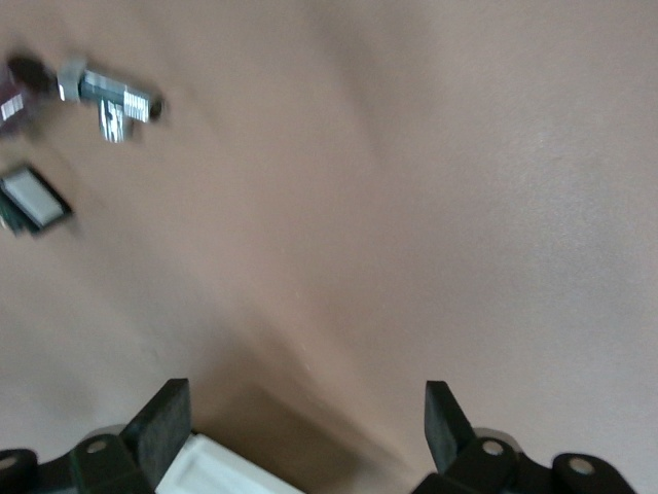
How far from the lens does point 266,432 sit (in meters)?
0.449

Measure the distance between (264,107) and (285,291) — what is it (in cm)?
14.5

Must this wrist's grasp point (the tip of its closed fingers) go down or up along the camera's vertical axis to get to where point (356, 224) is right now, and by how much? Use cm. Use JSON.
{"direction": "up", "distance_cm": 8.0}

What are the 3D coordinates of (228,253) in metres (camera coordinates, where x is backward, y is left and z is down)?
(-0.315, 0.082, 0.002)

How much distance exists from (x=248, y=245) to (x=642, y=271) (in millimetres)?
264

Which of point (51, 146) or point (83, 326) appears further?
point (83, 326)

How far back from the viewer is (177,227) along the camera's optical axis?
31.3 centimetres

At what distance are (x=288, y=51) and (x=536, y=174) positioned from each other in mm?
158

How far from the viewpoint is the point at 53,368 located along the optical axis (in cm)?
48.0

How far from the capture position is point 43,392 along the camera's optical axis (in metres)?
0.518

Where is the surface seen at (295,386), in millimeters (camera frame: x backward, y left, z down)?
(-390, 36, 132)

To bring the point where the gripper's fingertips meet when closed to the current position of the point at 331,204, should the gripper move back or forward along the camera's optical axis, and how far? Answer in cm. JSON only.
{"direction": "forward", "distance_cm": 10.5}

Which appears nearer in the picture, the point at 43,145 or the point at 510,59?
the point at 510,59

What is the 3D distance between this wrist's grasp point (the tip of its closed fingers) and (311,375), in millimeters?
217

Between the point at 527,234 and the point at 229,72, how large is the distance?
0.208 metres

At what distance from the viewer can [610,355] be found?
11.18 inches

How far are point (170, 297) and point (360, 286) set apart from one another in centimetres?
17.9

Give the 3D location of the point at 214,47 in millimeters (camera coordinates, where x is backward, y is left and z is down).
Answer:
(-231, 69, -119)

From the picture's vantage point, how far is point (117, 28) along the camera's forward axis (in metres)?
0.238

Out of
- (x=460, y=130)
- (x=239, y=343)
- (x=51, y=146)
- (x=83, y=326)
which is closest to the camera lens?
(x=460, y=130)

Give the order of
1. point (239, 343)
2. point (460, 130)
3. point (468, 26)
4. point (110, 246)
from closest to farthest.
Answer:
point (468, 26)
point (460, 130)
point (110, 246)
point (239, 343)

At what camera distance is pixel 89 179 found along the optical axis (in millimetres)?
307

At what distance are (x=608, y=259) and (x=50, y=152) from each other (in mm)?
398

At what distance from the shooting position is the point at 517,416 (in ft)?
1.115

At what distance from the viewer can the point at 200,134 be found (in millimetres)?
264

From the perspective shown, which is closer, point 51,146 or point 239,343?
point 51,146

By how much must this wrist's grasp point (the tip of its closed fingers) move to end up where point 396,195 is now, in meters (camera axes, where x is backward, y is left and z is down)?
(-0.091, -0.051, -0.098)
